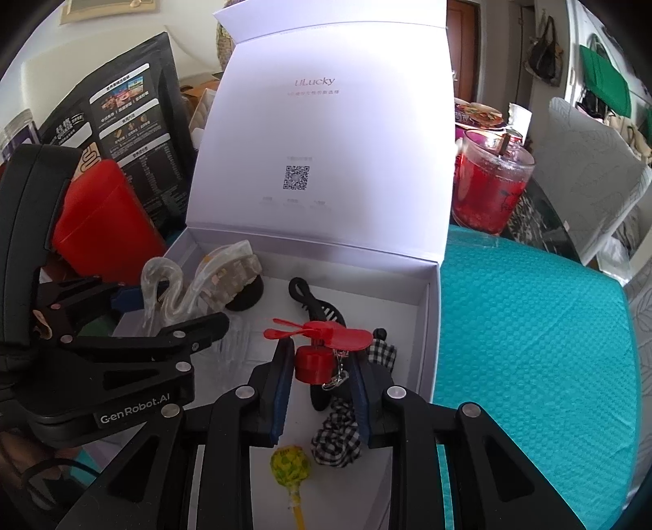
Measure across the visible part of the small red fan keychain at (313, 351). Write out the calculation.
Physical size ≈ 3.0 cm
Endpoints: (304, 382), (322, 321)
Size in pixels = √((322 - 304)² + (382 - 321)²) = 64 px
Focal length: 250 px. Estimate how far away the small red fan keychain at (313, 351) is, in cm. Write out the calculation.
Depth = focal length · physical size / size in pixels = 250 · 3.0 / 64 = 11.7 cm
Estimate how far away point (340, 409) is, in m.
0.137
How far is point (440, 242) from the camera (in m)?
0.152
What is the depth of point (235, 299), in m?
0.199
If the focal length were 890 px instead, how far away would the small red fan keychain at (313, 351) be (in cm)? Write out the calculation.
Depth = focal length · physical size / size in pixels = 890 · 3.0 / 64 = 41.7 cm
